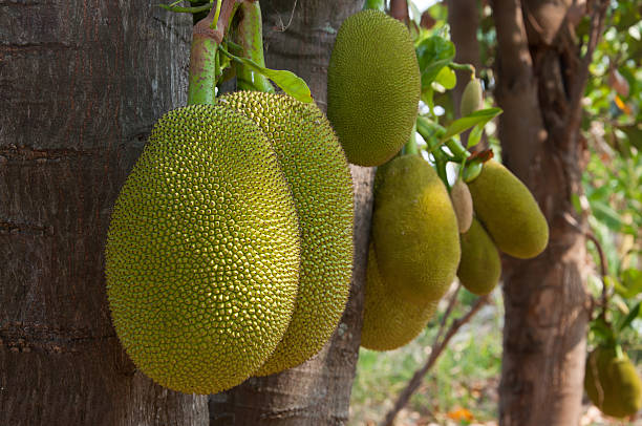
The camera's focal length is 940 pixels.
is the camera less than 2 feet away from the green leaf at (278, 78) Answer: no
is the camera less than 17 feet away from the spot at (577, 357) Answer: yes
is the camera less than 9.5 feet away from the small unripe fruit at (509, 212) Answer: yes
